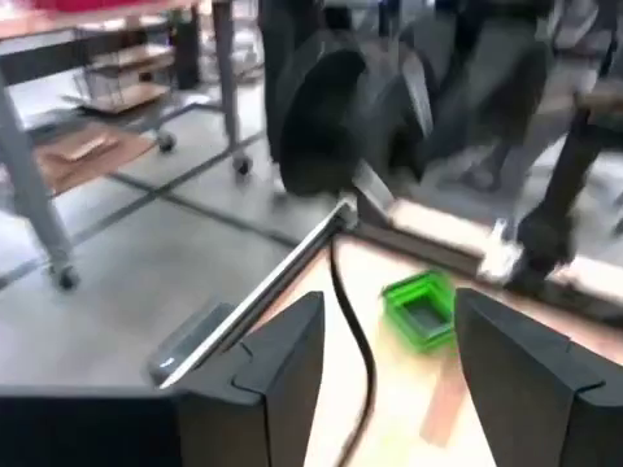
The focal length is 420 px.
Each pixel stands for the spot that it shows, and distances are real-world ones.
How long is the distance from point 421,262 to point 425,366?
9.23 inches

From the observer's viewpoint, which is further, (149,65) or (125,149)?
(149,65)

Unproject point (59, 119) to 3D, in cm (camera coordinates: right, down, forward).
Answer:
(-119.3, -54.0, 210.0)

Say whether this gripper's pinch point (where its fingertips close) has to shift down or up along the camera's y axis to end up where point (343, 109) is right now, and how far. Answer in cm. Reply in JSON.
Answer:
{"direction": "up", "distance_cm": 7.0}

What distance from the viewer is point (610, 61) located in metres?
0.174

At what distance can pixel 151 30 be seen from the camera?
2637 mm

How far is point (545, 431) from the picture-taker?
0.062 metres

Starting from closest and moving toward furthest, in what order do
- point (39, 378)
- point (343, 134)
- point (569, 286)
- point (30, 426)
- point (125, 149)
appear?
point (30, 426) < point (343, 134) < point (569, 286) < point (39, 378) < point (125, 149)

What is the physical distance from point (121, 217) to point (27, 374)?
99.9cm

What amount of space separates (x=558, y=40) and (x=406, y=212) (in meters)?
0.729

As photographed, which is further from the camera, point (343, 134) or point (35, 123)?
point (35, 123)

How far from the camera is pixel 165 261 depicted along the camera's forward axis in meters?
2.080

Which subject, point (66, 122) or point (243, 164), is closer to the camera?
point (66, 122)

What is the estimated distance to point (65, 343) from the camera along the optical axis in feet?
5.512

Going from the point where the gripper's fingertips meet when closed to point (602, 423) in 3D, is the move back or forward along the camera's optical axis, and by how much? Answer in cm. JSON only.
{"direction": "back", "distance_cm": 5.9}

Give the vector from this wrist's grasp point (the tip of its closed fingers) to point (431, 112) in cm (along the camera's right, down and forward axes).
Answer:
(3.1, -7.2, 6.8)

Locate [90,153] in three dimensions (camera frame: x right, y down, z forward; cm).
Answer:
(-93.1, -33.8, 186.1)

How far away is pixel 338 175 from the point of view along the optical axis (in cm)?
17.0

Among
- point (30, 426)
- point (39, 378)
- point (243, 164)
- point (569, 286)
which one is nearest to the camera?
point (30, 426)

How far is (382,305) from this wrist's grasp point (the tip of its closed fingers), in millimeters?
590

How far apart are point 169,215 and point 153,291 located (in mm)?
591

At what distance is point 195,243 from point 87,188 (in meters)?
0.886

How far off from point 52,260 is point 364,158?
1867mm

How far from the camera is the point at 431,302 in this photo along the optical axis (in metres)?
0.667

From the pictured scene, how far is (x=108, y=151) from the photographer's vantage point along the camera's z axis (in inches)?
75.74

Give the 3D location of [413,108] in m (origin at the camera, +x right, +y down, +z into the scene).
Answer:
(0.043, -0.053, 0.174)

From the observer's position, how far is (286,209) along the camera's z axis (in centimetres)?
247.2
